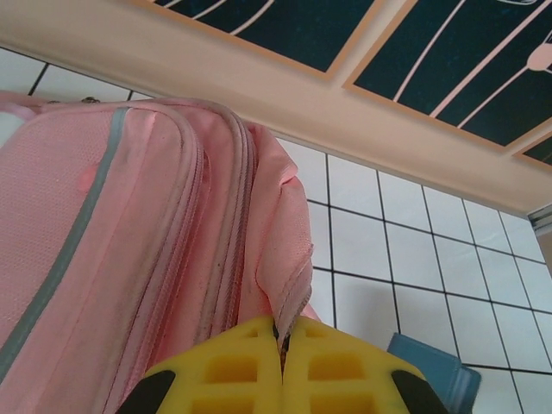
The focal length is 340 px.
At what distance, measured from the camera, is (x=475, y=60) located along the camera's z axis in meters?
0.434

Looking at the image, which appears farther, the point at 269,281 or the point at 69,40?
the point at 69,40

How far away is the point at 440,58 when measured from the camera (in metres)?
0.432

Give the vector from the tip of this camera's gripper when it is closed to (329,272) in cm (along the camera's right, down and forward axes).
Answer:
(7.1, 4.9, 35.6)

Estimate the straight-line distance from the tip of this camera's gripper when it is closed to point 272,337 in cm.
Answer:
1.7

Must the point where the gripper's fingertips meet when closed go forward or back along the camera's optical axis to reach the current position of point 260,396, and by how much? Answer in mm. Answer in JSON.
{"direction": "back", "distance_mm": 37}

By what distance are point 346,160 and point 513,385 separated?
1.349 ft

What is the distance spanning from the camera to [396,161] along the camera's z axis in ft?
1.970

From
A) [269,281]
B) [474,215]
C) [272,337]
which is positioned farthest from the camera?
[474,215]

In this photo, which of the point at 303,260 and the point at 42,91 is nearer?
the point at 303,260

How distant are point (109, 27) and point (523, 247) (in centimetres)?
78.6

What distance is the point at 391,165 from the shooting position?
601 mm

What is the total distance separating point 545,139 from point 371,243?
1.143 ft

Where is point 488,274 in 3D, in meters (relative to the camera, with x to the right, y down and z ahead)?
(0.367, 0.113, 0.580)

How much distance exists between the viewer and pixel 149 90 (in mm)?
468

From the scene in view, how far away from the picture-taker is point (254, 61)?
0.444m

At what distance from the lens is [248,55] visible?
1.434 ft

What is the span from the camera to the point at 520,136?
551 millimetres

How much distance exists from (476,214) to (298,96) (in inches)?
16.55

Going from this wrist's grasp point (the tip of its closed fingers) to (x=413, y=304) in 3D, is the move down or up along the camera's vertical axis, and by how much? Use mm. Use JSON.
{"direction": "down", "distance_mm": 102}

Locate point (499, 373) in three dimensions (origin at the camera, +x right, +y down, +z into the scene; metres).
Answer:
(0.326, 0.238, 0.488)

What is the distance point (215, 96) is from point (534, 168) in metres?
0.585

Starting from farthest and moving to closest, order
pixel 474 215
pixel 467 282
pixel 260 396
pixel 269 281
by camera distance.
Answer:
pixel 474 215, pixel 467 282, pixel 269 281, pixel 260 396

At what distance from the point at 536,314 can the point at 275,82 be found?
0.584 metres

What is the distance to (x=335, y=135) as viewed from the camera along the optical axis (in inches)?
21.81

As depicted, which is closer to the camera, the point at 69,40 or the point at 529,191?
the point at 69,40

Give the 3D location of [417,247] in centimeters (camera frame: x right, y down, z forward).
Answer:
(22.7, 6.2, 53.8)
